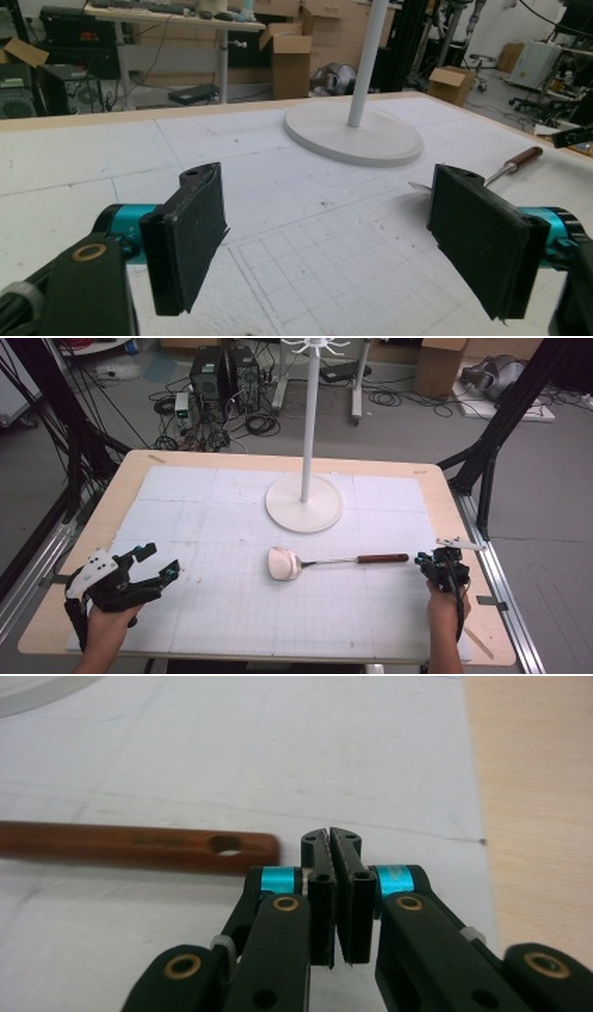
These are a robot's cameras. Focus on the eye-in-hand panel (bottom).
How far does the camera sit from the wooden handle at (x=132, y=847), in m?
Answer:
0.126
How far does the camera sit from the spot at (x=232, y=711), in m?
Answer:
0.187
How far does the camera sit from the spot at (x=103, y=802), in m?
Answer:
0.157
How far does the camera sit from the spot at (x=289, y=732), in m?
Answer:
0.177
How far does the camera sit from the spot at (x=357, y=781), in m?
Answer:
0.158
